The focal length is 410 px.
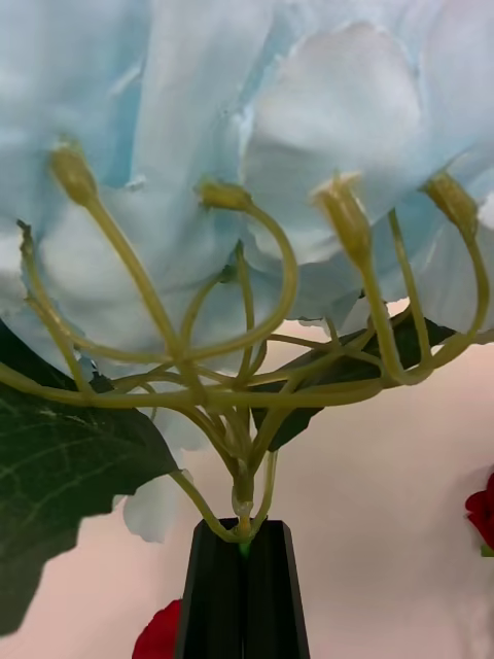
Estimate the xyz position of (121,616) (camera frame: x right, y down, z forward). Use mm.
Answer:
(-87, 203, 282)

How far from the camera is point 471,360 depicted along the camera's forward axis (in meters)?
0.312

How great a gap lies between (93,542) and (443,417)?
273mm

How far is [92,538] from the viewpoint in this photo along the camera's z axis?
28.1 cm

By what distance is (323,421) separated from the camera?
30.0cm

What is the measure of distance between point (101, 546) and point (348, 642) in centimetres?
19.6

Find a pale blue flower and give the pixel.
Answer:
(257,154)

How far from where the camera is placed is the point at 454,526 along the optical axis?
0.308 m

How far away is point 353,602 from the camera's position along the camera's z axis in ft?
0.980

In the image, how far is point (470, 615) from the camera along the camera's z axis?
0.307 metres

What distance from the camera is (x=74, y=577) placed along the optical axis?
27.9cm

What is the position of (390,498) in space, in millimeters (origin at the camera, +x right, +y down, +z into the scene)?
(110, 128, 303)

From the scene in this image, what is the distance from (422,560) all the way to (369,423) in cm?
11.3

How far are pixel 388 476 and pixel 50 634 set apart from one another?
0.868ft

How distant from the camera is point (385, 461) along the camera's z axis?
30.4 cm
